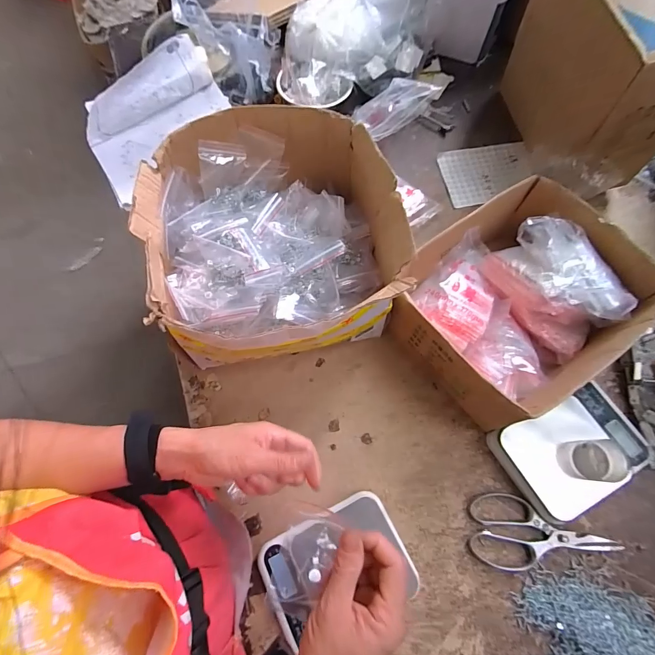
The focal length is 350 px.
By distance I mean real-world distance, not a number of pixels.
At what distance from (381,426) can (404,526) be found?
0.474ft

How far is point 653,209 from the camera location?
73.7 cm

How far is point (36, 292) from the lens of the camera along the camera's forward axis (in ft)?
5.525

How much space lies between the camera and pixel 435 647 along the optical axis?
45.1 cm

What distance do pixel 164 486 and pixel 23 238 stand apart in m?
2.121

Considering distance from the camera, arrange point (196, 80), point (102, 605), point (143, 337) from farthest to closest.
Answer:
point (143, 337)
point (196, 80)
point (102, 605)

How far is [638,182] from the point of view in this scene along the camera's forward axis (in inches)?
29.60

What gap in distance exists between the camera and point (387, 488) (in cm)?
52.2

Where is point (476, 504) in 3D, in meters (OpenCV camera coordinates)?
(0.217, 0.263, 0.514)

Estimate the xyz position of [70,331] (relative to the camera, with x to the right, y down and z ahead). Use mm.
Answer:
(-1245, 25, 1647)

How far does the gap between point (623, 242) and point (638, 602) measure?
1.628 ft

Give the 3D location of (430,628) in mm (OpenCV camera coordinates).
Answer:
(138, 407, 459)

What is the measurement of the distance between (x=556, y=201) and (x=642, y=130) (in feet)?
0.541

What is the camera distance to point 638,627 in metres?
0.456

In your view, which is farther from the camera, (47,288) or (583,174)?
(47,288)

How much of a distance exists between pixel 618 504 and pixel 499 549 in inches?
7.49

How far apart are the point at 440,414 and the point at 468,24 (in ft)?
2.752

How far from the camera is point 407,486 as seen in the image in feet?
1.726

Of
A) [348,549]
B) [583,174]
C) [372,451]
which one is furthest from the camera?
[583,174]

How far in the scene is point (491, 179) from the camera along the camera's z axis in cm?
75.1

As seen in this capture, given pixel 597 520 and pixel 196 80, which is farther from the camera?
pixel 196 80

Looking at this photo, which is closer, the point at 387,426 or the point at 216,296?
the point at 216,296

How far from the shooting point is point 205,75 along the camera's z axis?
31.11 inches
